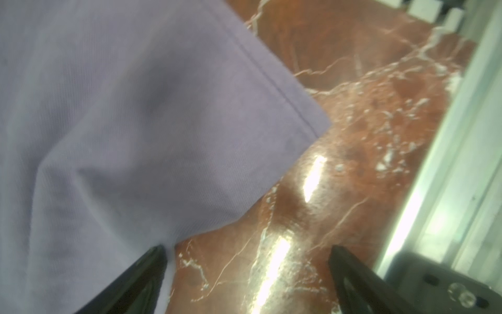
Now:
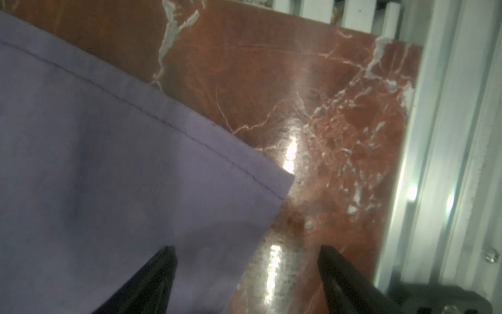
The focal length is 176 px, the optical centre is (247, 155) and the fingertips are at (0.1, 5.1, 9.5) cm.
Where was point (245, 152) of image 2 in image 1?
[299, 92]
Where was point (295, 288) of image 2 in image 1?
[314, 219]
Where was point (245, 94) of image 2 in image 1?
[315, 46]
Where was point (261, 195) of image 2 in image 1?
[301, 129]
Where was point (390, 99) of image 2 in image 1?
[436, 81]
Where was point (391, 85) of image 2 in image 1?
[440, 69]
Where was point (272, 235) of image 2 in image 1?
[304, 165]
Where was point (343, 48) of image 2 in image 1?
[403, 29]
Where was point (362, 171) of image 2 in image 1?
[397, 136]
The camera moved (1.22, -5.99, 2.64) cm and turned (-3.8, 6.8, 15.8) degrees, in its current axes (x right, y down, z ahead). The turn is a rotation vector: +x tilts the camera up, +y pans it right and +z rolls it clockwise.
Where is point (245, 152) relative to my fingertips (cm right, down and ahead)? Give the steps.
Match in image 1: (299, 92)
Lens distortion: small
Without the rotation = (299, 92) rotated by (3.8, -6.8, -15.8) degrees = (258, 71)
Shift in y = 71 − 152 = -81 px
Pixels from centre = 71 − 155 = -84 px
Depth = (focal length × move down − pixels from centre × move ahead) / shift = (176 × (-5.99) − (-84) × 2.64) / (-81) = (-1054.24 − (-221.76)) / (-81) = -832.48 / (-81) = 10.3 cm
Right of the camera = (x − centre x) × depth / focal length = (245 − 247) × 10.3 / 176 = -0.1 cm
Down from the camera = (y − centre y) × depth / focal length = (152 − 155) × 10.3 / 176 = -0.2 cm
From the fingertips = (right, down, depth) − fingertips = (-0.1, -0.2, 10.3) − (0.1, 5.1, 9.5) = (-0.2, -5.3, 0.8) cm
Between the fingers? no
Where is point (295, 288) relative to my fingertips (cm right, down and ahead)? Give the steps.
Match in image 1: (314, 219)
Lens distortion: small
Without the rotation = (314, 219) rotated by (3.8, -6.8, -15.8) degrees = (303, 187)
Shift in y = 187 − 288 = -101 px
Pixels from centre = 187 − 155 = 32 px
Depth = (focal length × move down − pixels from centre × move ahead) / shift = (176 × (-5.99) − 32 × 2.64) / (-101) = (-1054.24 − 84.48) / (-101) = -1138.72 / (-101) = 11.3 cm
Right of the camera ≈ 3.0 cm
Down from the camera ≈ 8.0 cm
From the fingertips = (right, down, depth) − fingertips = (3.0, 8.0, 11.3) − (0.1, 5.1, 9.5) = (2.9, 2.9, 1.8) cm
Between the fingers? no
